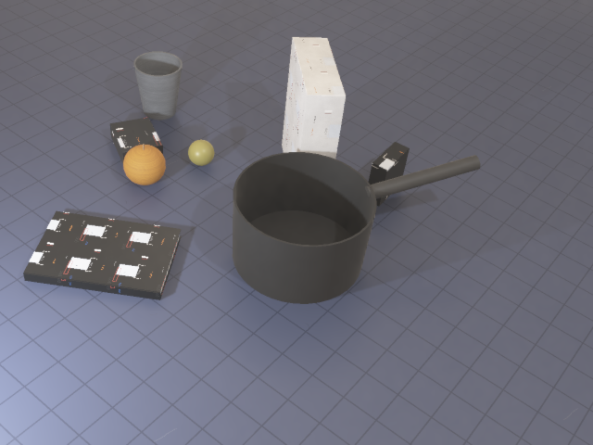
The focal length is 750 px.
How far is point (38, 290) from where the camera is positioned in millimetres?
1016

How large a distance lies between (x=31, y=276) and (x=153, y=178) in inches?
9.71

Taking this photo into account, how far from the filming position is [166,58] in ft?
4.324

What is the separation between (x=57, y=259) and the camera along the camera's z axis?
104.1 cm

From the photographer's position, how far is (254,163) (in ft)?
3.534

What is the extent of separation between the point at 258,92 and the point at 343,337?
59.7 centimetres

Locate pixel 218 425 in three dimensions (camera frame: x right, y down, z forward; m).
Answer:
(-0.093, 0.241, 0.889)

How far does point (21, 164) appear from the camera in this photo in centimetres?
120.5

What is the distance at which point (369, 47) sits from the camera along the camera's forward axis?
1.590 m

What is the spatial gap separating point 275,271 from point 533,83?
2.716ft

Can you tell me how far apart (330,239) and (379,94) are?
439 millimetres

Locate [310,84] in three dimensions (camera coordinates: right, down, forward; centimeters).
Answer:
(2.1, -19.7, 106.8)

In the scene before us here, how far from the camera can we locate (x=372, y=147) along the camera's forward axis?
1327 millimetres

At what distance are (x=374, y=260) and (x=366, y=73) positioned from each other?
0.533 meters

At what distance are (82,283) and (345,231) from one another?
15.61 inches

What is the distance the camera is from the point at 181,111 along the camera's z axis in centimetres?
135.3

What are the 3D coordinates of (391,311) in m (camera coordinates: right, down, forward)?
(0.133, 0.125, 1.046)

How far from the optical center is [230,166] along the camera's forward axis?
1.251 meters

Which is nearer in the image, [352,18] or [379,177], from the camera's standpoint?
[379,177]
